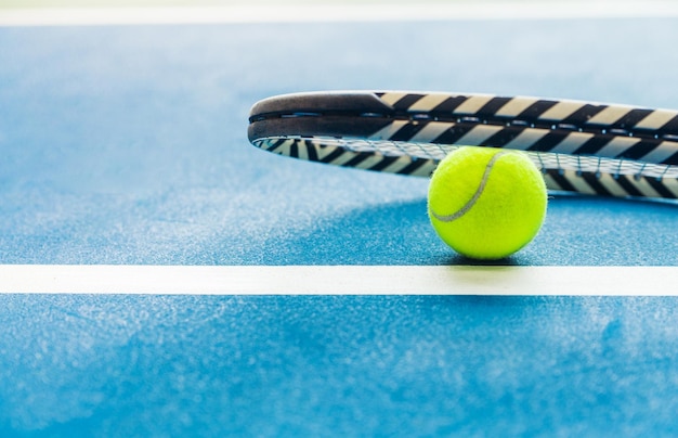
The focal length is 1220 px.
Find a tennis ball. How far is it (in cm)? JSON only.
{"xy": [486, 202], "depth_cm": 68.7}
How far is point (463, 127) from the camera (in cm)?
65.8
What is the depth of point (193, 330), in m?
0.644
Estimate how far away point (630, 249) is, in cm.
74.9
